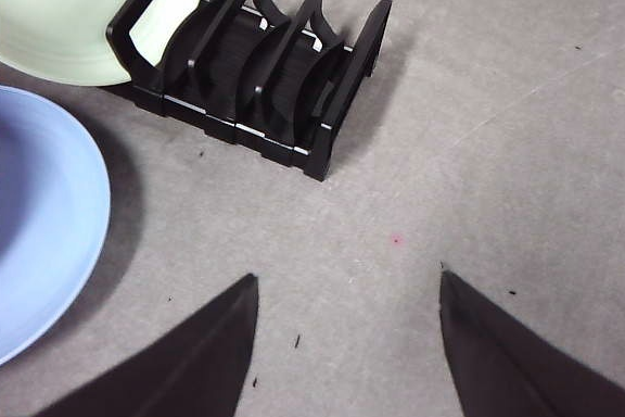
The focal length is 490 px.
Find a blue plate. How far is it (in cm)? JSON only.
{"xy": [51, 191], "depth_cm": 33.8}
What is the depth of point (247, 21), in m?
0.395
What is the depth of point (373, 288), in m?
0.340
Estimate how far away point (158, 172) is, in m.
0.357
